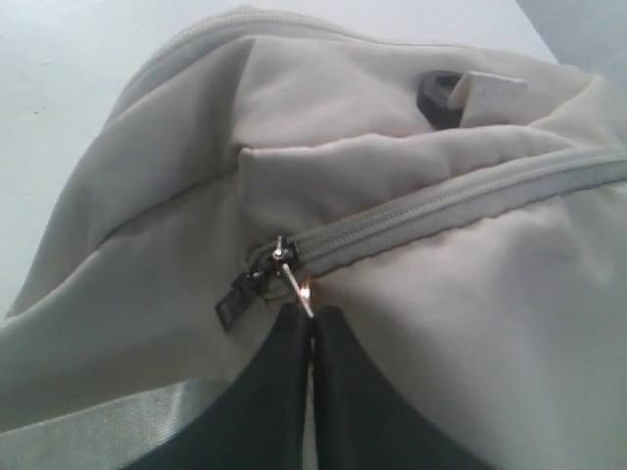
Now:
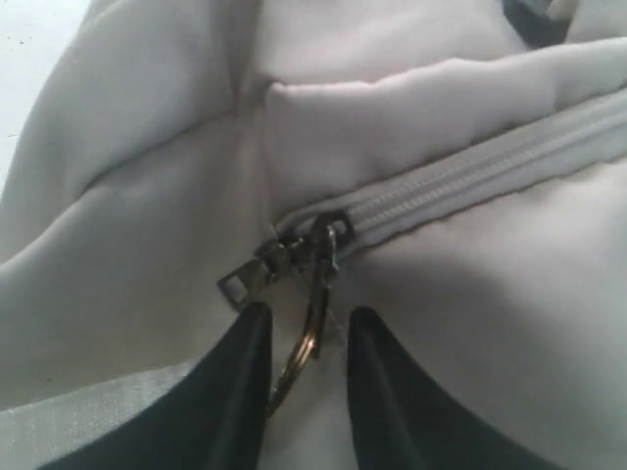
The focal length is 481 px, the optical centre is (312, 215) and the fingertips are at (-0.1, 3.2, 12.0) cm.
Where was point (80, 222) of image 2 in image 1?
[99, 266]
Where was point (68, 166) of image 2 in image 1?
[90, 224]
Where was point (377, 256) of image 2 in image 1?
[322, 283]
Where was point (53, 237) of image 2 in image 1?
[79, 277]
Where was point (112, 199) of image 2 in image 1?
[123, 247]
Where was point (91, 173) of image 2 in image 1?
[107, 229]
